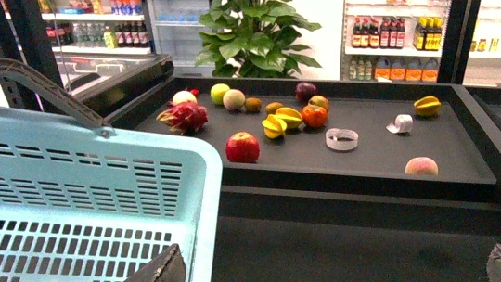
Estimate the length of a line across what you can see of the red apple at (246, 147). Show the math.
Physical size ≈ 9.6 cm
Endpoints: (225, 147), (260, 147)
Size in pixels = 260 - 225 = 35 px
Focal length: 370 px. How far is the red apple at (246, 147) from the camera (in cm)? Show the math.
Distance = focal length * physical size / size in pixels = 370 * 9.6 / 35 = 101.5 cm
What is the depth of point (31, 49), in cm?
78.2
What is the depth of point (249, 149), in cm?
103.3
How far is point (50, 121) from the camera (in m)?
0.382
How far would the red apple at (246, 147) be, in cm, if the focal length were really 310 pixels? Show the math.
Distance = focal length * physical size / size in pixels = 310 * 9.6 / 35 = 85.0 cm
